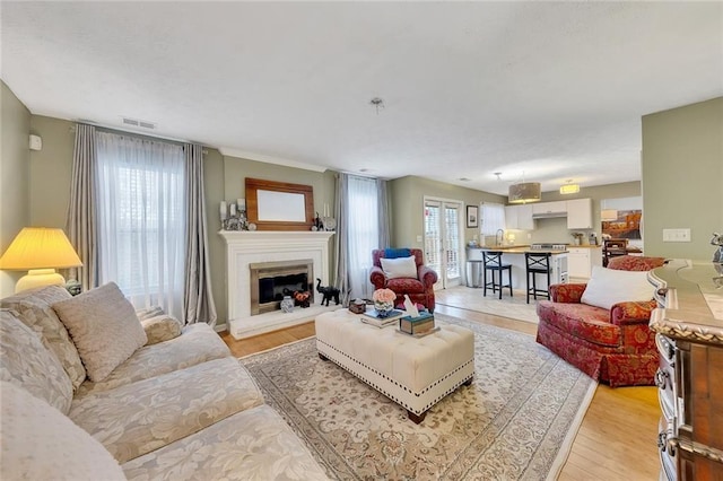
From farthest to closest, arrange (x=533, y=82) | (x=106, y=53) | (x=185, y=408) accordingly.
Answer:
(x=533, y=82)
(x=106, y=53)
(x=185, y=408)

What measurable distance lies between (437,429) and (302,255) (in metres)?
3.09

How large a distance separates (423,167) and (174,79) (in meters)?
3.61

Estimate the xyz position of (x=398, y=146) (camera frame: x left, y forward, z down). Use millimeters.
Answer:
(-483, 3535, -1241)

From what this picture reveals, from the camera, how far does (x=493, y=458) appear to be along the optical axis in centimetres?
143

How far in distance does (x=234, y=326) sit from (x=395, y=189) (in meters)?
3.85

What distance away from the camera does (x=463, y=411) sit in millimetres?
1804

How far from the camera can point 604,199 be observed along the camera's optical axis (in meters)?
6.39

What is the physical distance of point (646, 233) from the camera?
276 centimetres

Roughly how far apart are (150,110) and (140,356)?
84.2 inches

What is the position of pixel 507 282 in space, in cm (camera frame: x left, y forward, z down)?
(-299, 548, 86)

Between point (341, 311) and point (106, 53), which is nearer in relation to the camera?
point (106, 53)

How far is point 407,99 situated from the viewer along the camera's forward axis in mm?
2342

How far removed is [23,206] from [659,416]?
511 cm

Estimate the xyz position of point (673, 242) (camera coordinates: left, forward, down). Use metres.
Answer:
(-3.02, 2.60, 0.02)

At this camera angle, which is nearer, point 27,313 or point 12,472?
point 12,472

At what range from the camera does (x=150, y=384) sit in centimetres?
132

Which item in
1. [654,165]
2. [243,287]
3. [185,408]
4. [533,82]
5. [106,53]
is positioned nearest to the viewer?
[185,408]

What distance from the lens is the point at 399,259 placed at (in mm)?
4512

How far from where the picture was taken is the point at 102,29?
4.95 ft

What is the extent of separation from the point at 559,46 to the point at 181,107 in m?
2.96

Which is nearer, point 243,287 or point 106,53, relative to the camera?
point 106,53

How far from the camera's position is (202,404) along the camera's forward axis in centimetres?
117
